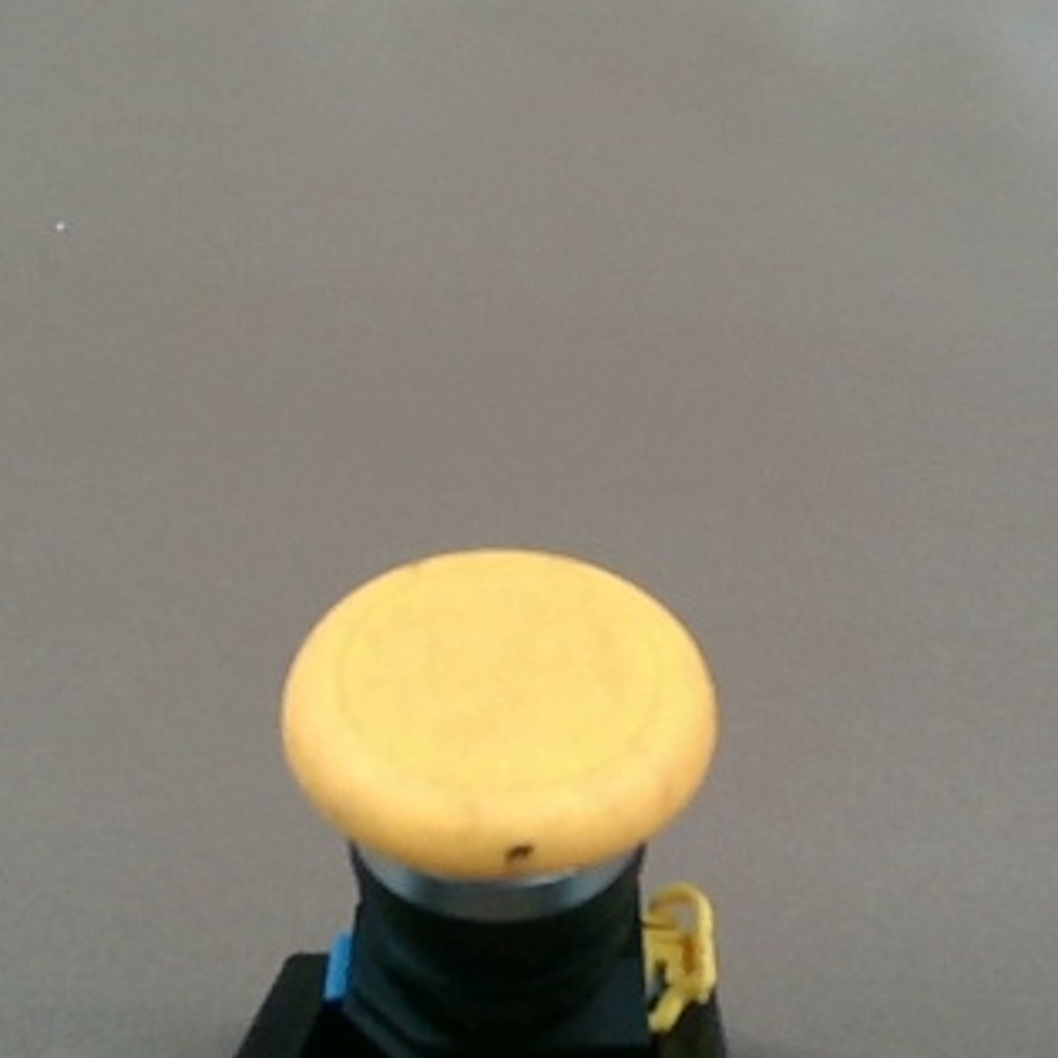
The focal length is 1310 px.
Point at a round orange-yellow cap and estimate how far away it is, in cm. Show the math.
Position in the image: (495, 710)
Endpoints: (283, 715), (713, 715)
Apparent span = 713 − 283 = 430 px
Real span ≈ 3.7 cm
Depth = focal length × real span ÷ apparent span = 1310 × 3.7 ÷ 430 = 11.3 cm
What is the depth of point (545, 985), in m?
0.12
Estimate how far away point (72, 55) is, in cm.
40.5
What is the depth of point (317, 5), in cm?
44.7
